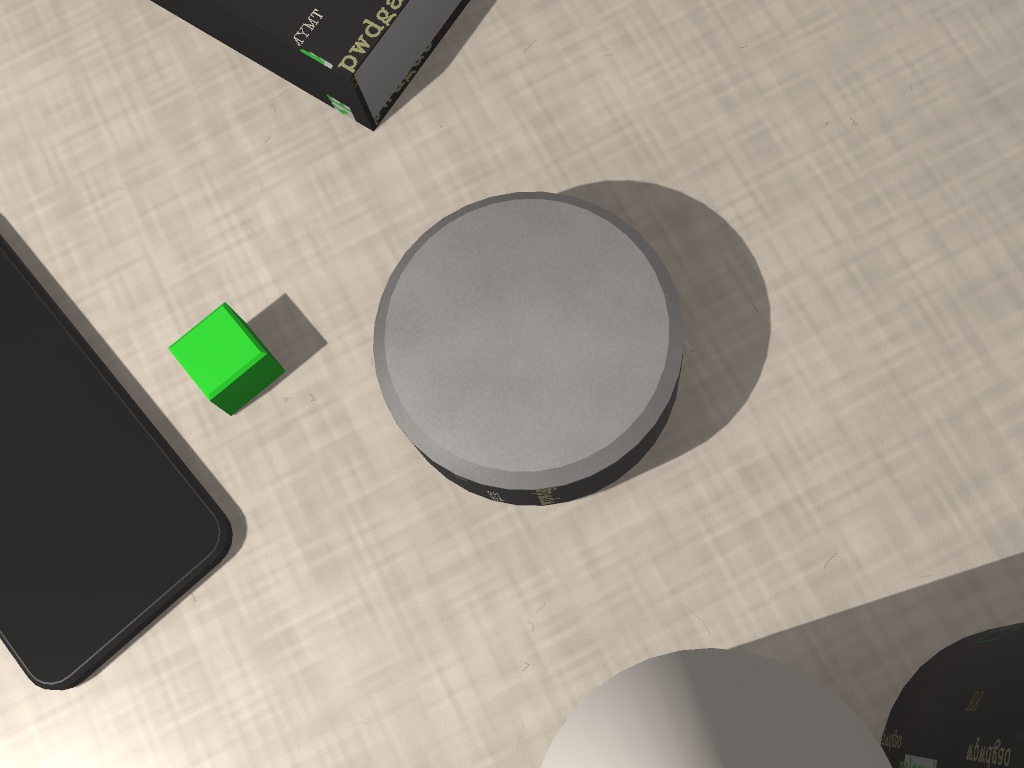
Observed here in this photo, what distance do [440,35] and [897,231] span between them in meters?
0.157

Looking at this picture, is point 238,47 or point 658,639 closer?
point 658,639

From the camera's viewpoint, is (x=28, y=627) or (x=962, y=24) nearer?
(x=28, y=627)

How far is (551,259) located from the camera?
0.323m

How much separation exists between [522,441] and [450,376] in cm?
2.7

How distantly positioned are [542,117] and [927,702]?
0.673 ft

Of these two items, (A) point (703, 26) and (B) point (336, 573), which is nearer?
(B) point (336, 573)

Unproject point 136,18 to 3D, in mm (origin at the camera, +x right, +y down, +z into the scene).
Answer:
(-126, -123, 397)

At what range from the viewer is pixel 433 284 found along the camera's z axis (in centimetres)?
32.4

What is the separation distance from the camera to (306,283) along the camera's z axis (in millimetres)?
366

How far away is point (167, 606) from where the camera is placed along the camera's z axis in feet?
1.119

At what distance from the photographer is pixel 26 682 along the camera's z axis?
34.2 cm

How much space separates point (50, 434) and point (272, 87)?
0.429ft

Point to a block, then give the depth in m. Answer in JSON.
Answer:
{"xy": [226, 359], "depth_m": 0.340}

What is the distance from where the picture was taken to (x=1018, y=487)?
1.080ft

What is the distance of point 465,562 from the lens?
339 mm

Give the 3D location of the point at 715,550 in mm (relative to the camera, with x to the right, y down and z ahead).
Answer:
(57, 47, 333)

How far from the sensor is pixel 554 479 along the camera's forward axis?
1.015 ft
